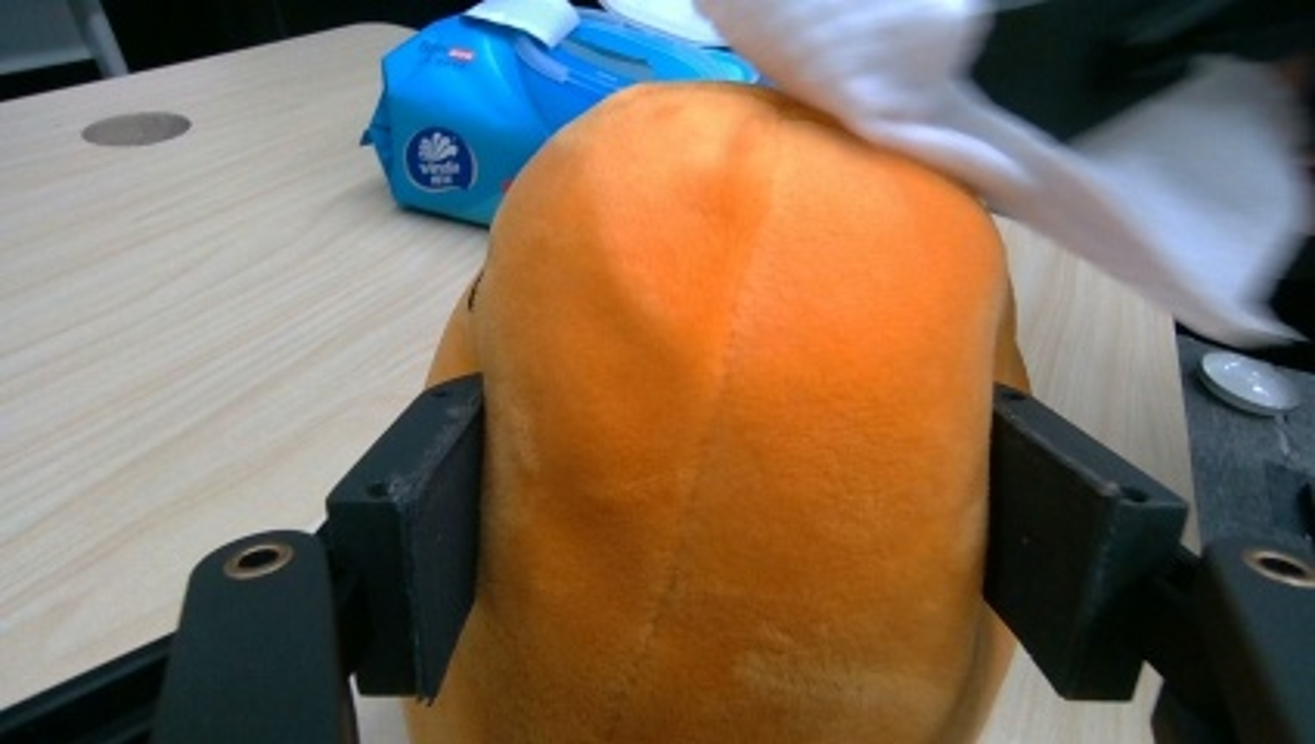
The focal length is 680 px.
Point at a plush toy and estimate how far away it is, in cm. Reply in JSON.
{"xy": [745, 404], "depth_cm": 7.1}
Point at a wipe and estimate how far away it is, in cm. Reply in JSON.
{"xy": [931, 94], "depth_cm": 9.0}
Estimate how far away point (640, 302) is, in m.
0.07
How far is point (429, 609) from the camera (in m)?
0.07
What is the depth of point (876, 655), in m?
0.07
